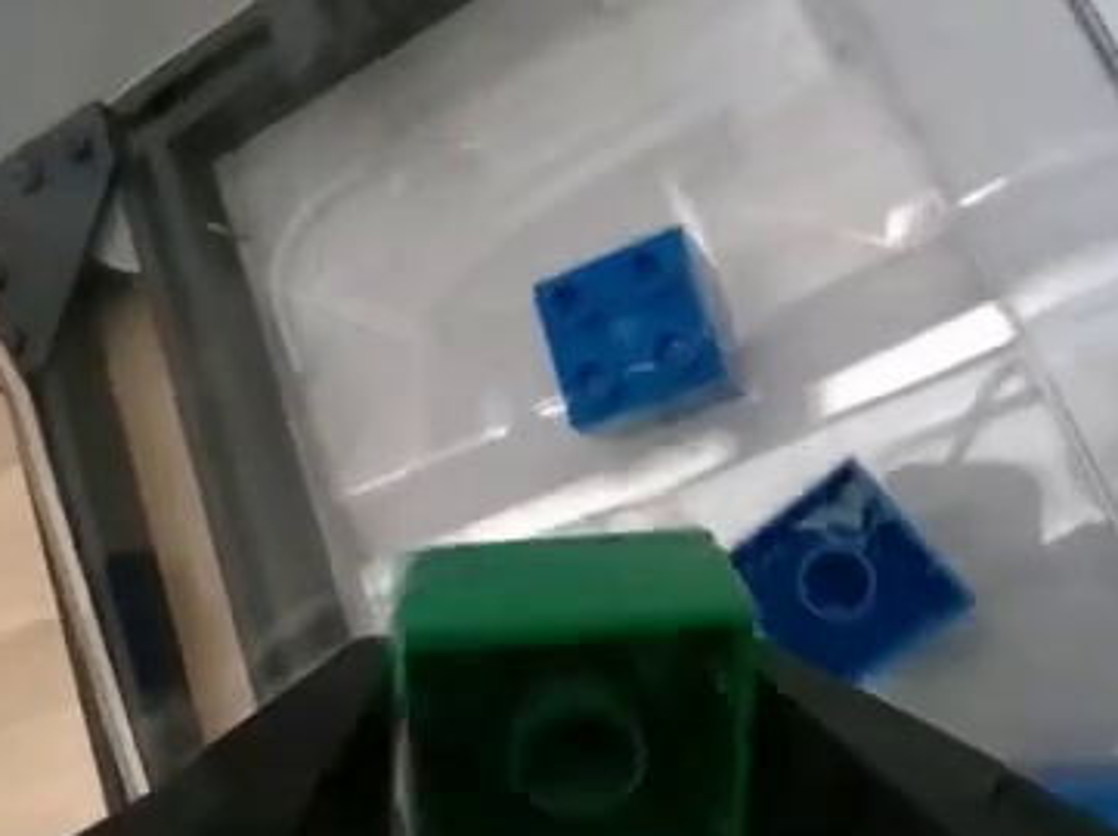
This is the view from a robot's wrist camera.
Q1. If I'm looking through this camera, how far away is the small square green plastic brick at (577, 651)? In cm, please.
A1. 8.8 centimetres

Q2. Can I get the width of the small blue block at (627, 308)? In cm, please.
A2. 3.3 centimetres

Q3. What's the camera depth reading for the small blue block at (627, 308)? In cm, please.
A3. 19.7 centimetres

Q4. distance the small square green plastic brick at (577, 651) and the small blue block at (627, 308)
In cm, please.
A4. 12.4 centimetres

